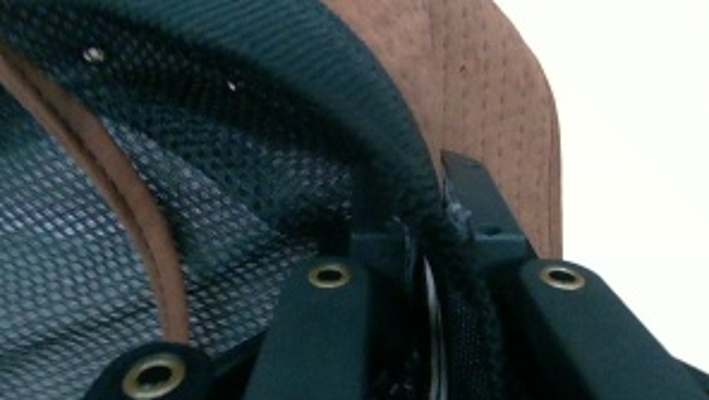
Quick one: pixel column 681, row 243 or pixel column 647, row 80, which is farther out from the camera? Pixel column 647, row 80.
depth check: pixel column 645, row 61 vs pixel column 518, row 326, which is farther Pixel column 645, row 61.
the depth at pixel column 590, row 85? Use centimeters. 24.4 centimetres.
How far away from the viewer does pixel column 671, row 221 sit? Use centimeters. 21.2 centimetres.
Taking depth into account, what's the distance between pixel column 671, row 221 and pixel column 645, row 61? Use centimeters. 9.4 centimetres.
What depth does the camera see pixel column 695, row 161 at? Use centimeters. 22.9 centimetres.
So how far is pixel column 647, row 80 from pixel column 518, row 326? Use centimeters. 23.2 centimetres.
